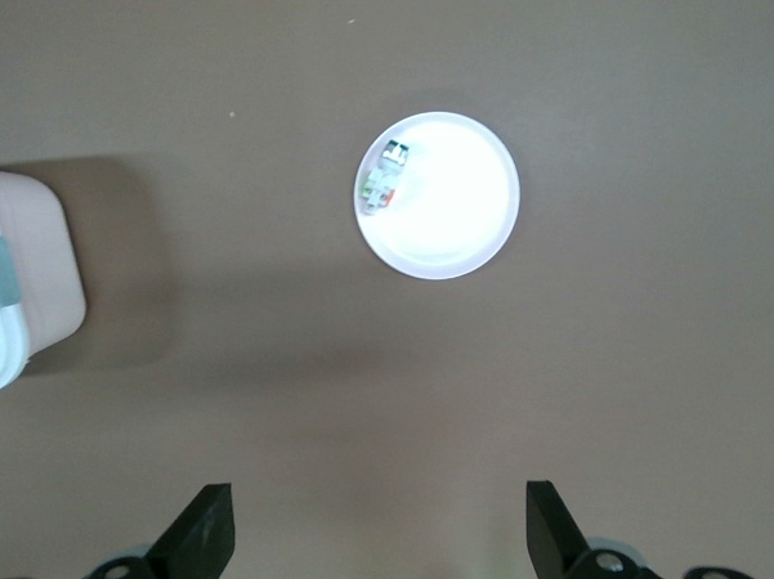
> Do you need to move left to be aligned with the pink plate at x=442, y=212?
no
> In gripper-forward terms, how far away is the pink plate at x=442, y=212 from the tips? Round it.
17 in
